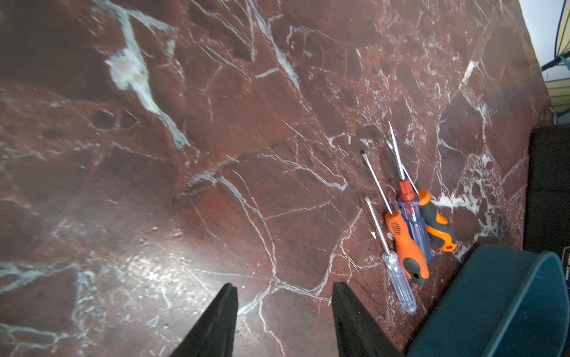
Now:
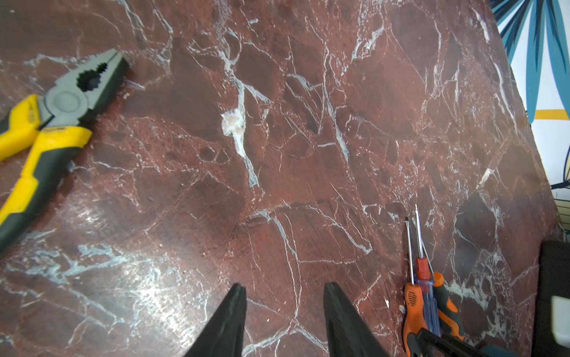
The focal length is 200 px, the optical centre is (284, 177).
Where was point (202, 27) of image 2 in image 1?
out of view
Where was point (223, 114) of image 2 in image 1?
[108, 61]
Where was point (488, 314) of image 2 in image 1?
[480, 217]
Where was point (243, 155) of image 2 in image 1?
[156, 111]
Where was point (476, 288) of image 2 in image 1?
[466, 195]
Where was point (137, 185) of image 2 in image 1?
[17, 183]
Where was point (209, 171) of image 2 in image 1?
[115, 142]
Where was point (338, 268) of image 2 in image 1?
[312, 213]
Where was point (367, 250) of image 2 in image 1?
[342, 186]
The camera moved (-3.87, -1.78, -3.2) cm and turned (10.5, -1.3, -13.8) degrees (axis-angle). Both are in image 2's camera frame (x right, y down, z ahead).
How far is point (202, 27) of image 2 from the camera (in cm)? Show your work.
Same point in image 1: out of view, so can't triangulate
Depth ≈ 16.9 cm
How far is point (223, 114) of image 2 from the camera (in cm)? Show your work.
Same point in image 1: (108, 61)
Lens distortion: small, but non-square pixels can throw off triangulation
Depth ≈ 17.3 cm
